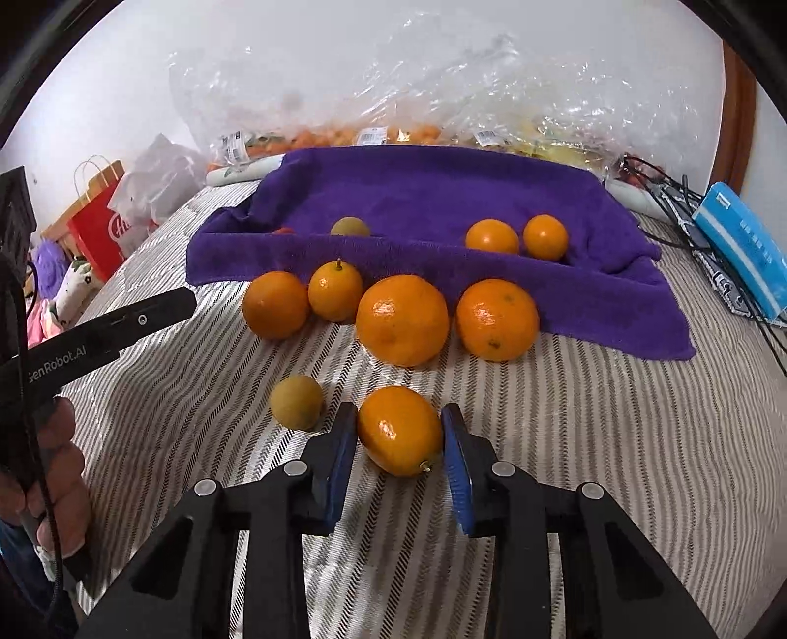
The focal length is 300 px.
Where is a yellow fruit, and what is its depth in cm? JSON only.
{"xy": [400, 431], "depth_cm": 10.0}
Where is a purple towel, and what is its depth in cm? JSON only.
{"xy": [419, 198], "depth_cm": 26.4}
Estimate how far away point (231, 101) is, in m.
0.279
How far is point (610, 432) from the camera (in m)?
0.116
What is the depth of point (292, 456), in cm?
12.2
